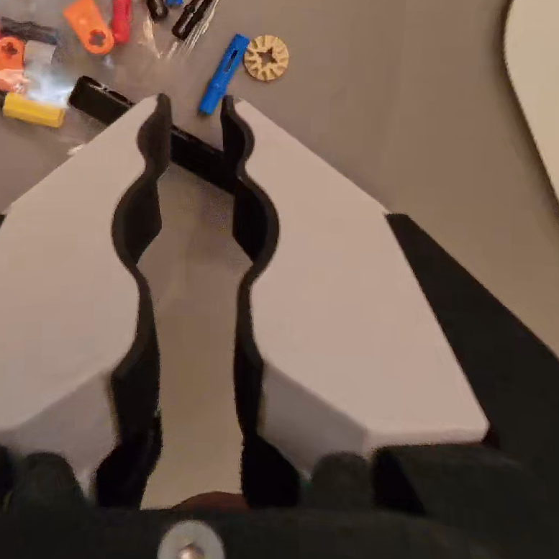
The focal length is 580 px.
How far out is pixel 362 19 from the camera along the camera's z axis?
0.521 ft

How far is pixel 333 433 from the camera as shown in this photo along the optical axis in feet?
0.24

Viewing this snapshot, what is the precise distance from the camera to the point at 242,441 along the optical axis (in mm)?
202

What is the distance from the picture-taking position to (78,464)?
0.243 ft

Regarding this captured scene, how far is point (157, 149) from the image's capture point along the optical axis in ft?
0.38

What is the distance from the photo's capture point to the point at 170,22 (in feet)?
0.49
